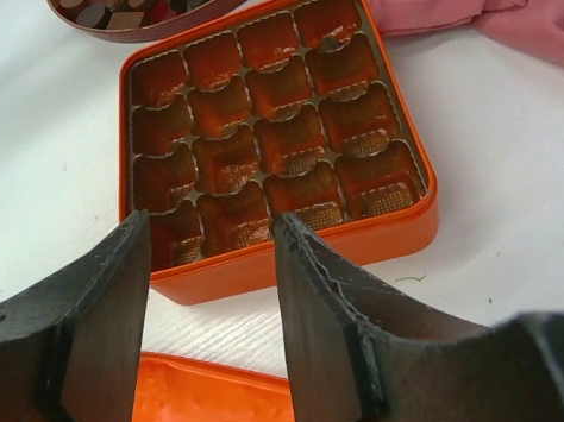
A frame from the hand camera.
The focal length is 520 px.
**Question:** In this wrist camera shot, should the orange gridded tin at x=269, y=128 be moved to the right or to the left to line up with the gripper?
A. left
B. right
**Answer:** A.

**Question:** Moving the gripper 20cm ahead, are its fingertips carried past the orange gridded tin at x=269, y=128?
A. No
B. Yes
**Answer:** B.

